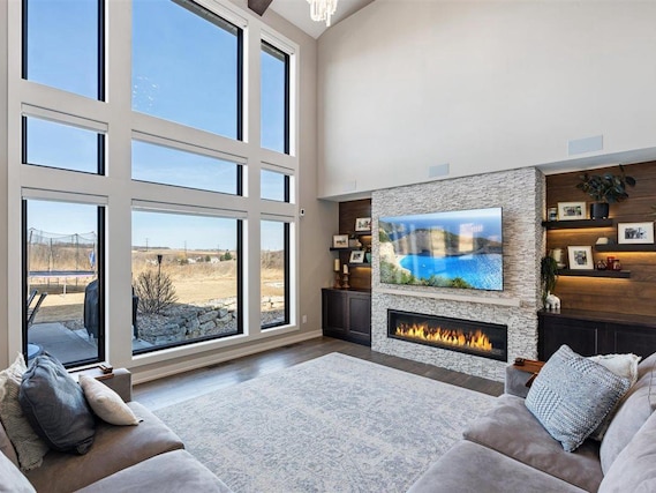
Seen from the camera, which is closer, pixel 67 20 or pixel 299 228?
pixel 67 20

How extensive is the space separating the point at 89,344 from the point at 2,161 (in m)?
2.04

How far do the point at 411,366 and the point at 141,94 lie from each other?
4.88 meters

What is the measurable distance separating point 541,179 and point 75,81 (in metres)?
5.39

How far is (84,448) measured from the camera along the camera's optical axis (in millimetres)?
1785

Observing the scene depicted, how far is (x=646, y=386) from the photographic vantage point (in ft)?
5.38

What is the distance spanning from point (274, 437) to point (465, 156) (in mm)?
3786

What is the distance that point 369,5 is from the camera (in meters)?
5.44

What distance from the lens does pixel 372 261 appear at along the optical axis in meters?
5.44

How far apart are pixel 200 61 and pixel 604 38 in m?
4.89

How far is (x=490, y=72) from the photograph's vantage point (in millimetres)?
4113

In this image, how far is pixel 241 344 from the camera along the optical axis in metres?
5.12

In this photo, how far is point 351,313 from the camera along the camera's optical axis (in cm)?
582

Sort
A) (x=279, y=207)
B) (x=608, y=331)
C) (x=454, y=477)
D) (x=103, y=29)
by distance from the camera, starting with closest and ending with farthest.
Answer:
(x=454, y=477)
(x=608, y=331)
(x=103, y=29)
(x=279, y=207)

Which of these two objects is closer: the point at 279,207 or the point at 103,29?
the point at 103,29

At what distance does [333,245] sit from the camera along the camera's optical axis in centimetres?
649

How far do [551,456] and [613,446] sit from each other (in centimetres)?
26

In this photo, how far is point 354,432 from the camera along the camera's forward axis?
2.81 m

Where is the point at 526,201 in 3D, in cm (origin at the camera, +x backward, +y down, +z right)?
(-388, -52, 230)

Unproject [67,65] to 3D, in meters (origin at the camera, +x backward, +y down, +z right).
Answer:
(-3.84, -1.96, -2.81)

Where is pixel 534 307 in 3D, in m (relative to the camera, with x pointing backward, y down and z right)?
(-3.82, 0.70, 2.36)

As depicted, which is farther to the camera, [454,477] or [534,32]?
[534,32]

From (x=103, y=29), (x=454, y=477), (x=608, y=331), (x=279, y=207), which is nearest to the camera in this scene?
(x=454, y=477)
